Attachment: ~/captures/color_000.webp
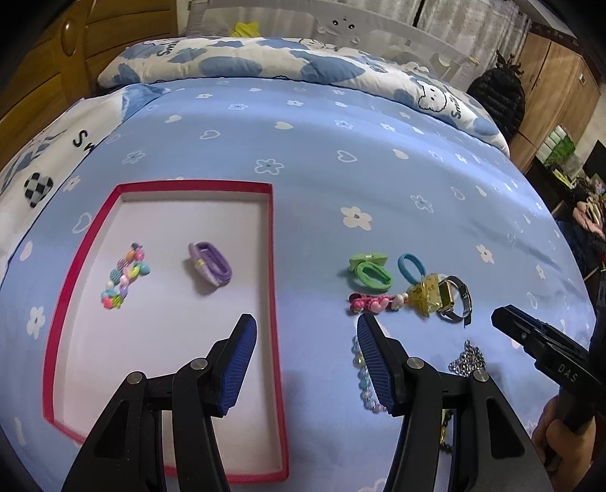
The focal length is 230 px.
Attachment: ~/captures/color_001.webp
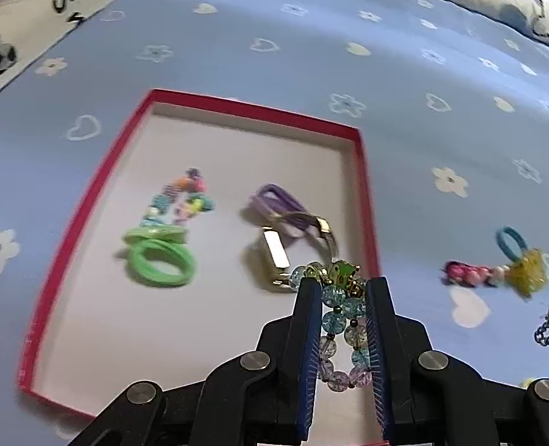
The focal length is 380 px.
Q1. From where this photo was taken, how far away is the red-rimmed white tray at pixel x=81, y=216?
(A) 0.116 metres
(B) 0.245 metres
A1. B

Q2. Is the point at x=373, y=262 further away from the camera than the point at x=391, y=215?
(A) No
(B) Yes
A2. A

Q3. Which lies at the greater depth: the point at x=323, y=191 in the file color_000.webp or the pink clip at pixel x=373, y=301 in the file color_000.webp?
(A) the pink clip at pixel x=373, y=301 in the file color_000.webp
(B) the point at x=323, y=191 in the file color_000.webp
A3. B

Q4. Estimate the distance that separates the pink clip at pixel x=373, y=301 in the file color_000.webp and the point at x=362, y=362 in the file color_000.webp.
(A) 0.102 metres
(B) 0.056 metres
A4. B

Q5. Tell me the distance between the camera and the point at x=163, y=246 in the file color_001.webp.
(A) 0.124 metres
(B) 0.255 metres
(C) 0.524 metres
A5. B

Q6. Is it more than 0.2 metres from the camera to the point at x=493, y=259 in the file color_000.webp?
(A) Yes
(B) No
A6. A

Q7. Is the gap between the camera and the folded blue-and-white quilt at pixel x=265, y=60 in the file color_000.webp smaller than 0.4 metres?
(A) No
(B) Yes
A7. A

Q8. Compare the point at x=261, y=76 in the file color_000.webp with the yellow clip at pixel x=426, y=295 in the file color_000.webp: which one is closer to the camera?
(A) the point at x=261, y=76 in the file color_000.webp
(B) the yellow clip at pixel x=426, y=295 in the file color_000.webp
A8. B

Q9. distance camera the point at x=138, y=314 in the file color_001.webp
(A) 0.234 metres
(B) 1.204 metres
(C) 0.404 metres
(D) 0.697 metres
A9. A

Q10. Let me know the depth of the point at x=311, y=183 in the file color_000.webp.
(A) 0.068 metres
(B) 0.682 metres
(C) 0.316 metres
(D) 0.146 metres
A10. C

